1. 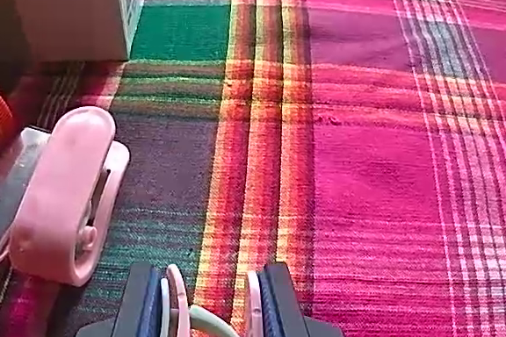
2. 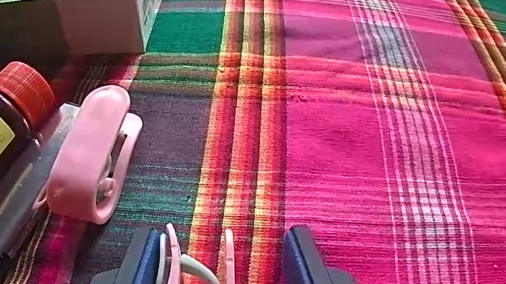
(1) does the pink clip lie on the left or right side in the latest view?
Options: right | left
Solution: left
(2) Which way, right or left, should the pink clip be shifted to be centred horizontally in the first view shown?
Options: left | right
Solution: right
